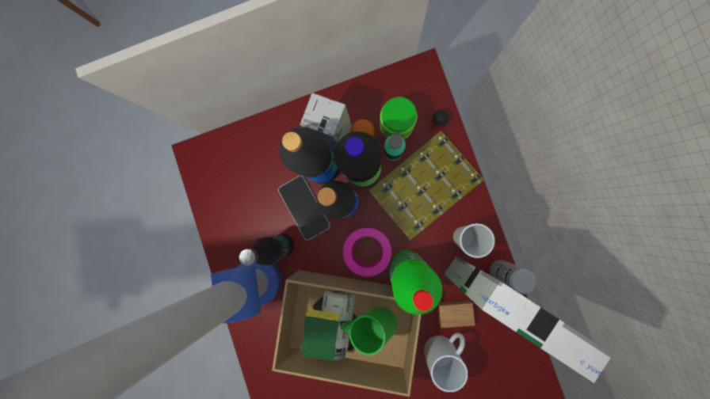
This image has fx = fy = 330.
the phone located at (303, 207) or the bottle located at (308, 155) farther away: The phone.
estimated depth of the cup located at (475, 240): 801mm.
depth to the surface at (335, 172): 798mm.
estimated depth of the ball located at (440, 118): 797mm.
